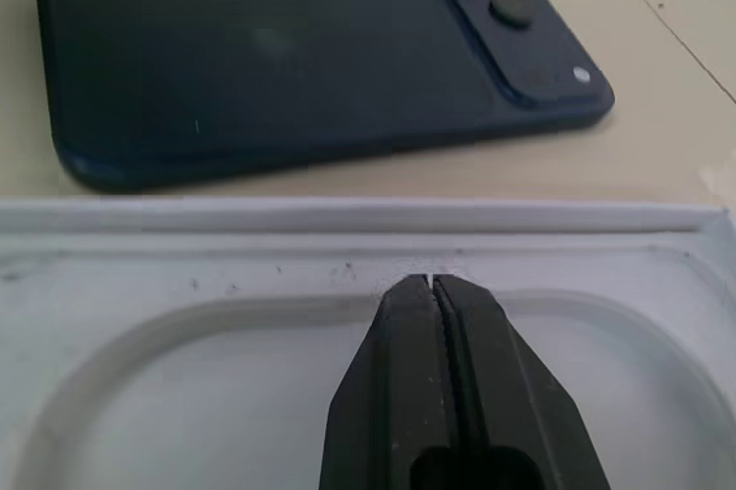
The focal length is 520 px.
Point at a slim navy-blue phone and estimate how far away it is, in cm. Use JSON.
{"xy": [301, 68], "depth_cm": 14.6}
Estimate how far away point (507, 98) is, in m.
0.160
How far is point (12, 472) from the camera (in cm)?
8.0
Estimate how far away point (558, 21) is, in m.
0.187
